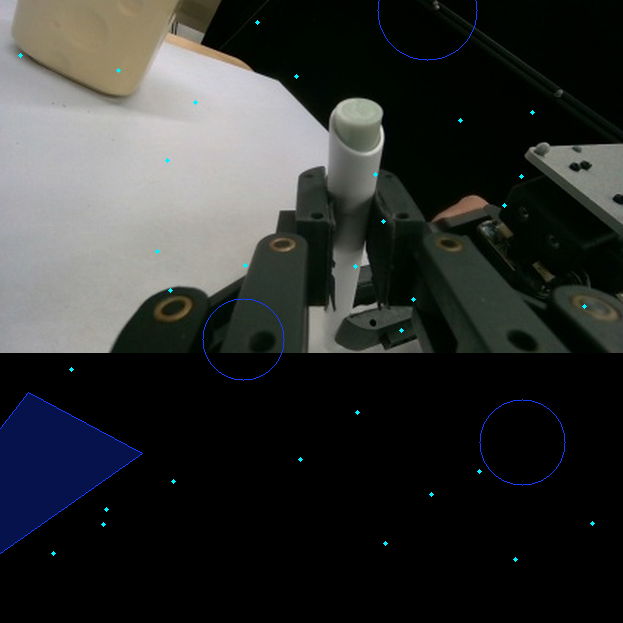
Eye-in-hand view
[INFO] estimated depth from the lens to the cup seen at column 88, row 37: 9 in
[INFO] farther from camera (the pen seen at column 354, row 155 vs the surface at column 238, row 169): The surface at column 238, row 169
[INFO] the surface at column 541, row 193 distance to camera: 7 in
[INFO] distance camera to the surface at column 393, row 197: 3 in
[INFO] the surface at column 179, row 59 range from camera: 16 in
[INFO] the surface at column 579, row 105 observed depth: 33 in
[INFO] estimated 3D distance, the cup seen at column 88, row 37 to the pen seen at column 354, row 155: 9 in
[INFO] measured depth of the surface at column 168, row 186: 9 in
